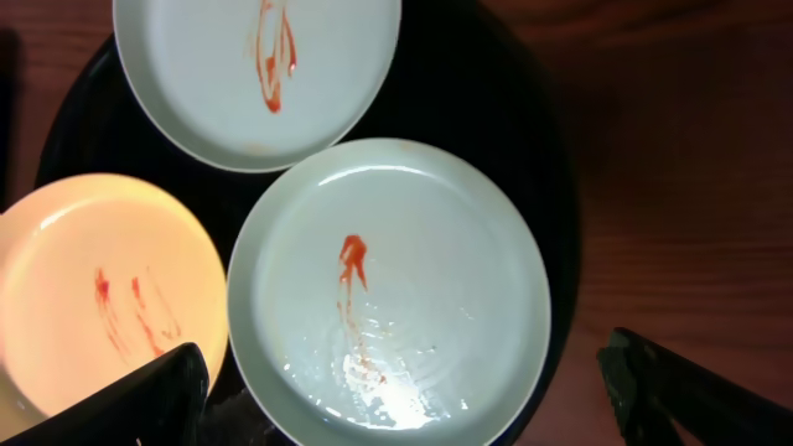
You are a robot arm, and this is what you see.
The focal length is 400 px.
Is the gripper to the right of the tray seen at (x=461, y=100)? no
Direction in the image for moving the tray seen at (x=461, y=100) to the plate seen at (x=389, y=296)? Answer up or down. down
